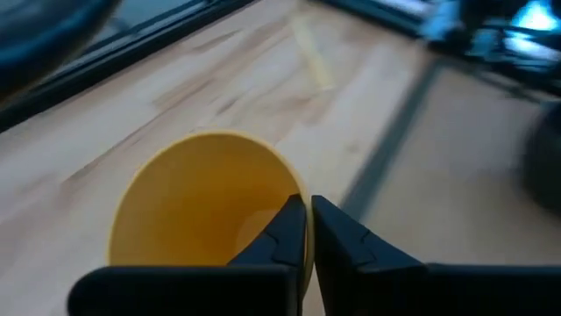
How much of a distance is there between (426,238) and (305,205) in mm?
231

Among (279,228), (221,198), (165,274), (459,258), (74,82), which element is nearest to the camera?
(165,274)

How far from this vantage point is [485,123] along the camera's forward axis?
0.400 m

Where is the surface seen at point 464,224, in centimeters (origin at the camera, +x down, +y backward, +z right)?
(6.5, -29.0, 18.7)

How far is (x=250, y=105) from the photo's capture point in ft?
1.171

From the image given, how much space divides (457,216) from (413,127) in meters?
0.128

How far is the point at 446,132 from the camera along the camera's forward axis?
37.6 cm

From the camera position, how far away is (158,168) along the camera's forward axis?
0.402ft

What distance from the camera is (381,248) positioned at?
65mm

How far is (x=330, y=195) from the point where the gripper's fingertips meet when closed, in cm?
18.6

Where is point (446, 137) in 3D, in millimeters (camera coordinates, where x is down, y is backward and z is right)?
(-31, -370, 216)

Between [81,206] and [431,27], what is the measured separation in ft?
1.943

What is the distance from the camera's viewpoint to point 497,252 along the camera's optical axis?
27.5 cm

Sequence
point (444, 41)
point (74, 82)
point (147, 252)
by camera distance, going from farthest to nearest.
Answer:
point (444, 41), point (74, 82), point (147, 252)

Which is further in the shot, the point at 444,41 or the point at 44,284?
the point at 444,41

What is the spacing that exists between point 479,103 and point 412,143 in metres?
0.170

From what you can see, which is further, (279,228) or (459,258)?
(459,258)

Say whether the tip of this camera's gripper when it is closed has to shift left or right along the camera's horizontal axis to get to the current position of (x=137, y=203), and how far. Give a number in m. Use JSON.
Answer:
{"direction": "left", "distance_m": 0.072}

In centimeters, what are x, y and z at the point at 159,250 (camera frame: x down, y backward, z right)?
(4.1, -12.8, -5.6)

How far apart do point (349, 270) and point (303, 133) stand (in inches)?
11.15

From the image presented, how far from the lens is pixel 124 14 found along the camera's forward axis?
17.17 inches

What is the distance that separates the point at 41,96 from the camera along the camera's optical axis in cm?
31.1

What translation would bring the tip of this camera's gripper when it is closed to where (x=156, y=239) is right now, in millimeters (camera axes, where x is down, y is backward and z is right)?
(16, -18, -67)

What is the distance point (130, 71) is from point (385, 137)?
13.36 inches

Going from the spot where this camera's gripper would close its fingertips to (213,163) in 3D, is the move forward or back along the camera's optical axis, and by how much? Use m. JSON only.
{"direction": "forward", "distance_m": 0.023}

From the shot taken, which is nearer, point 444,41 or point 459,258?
point 459,258

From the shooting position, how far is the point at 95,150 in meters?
0.287
